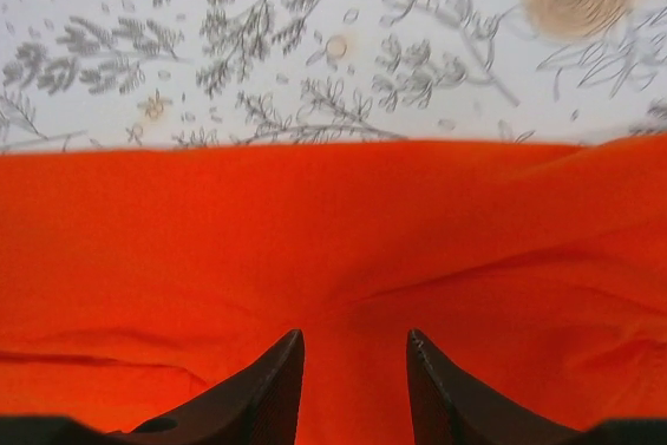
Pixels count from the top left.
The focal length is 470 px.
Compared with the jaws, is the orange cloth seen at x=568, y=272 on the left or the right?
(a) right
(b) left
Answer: (a)
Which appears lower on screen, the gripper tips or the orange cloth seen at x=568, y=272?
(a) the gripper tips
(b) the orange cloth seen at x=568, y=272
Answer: (a)
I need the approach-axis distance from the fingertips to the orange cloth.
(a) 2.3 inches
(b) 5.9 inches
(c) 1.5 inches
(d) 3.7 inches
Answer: (c)
